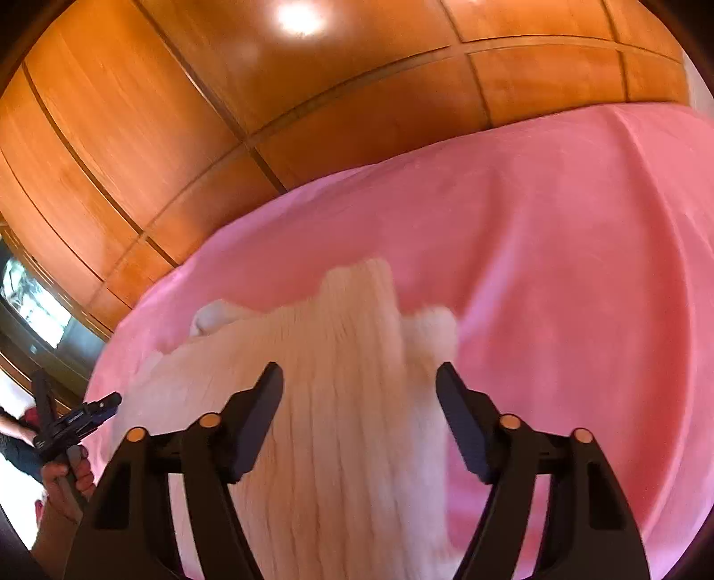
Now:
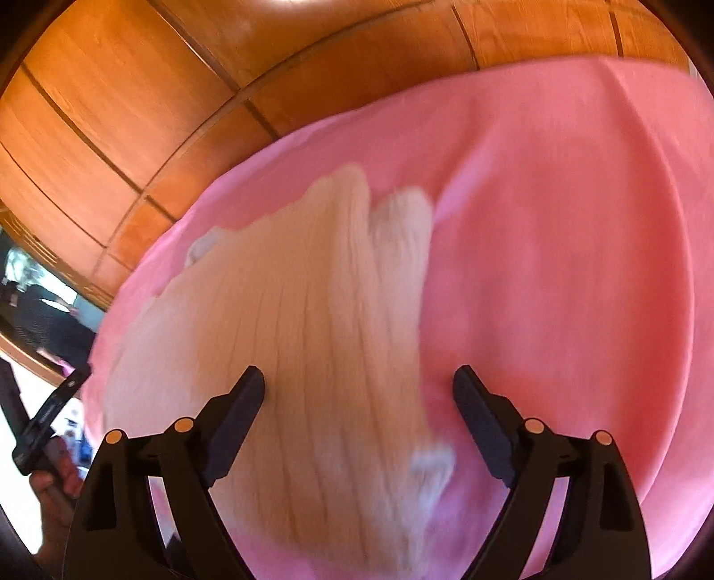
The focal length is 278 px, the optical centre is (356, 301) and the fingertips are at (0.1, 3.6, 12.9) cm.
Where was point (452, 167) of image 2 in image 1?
[479, 268]
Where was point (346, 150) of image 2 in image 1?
[359, 222]
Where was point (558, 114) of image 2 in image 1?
[578, 192]
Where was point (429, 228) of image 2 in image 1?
[456, 346]
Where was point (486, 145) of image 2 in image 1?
[510, 236]
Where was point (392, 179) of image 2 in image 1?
[413, 272]
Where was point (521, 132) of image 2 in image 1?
[544, 218]
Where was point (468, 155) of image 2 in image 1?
[492, 250]
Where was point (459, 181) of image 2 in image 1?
[484, 287]
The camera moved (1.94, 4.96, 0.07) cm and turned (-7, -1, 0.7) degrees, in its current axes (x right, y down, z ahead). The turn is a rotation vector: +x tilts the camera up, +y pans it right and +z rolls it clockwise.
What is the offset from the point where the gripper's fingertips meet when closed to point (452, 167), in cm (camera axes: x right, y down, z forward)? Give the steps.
Same point in image 1: (479, 268)
Lens distortion: too large to triangulate
Estimated depth ≈ 18.2 cm
Right of the camera ≈ 7.2 cm
Down from the camera ≈ -10.0 cm
From the fingertips = (right, down, depth) − fingertips = (7.2, -10.0, 18.2) − (0.1, 3.6, 12.9) = (7.1, -13.6, 5.3) cm
Would the fingertips close on that exact spot? no
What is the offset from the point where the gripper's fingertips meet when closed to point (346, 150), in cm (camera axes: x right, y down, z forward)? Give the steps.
Same point in image 1: (359, 222)
Lens distortion: too large to triangulate
Estimated depth ≈ 28.6 cm
Right of the camera ≈ -1.3 cm
Down from the camera ≈ -17.4 cm
From the fingertips = (right, down, depth) − fingertips = (-1.3, -17.4, 28.6) − (0.1, 3.6, 12.9) = (-1.4, -21.0, 15.7) cm
Would the fingertips close on that exact spot? no
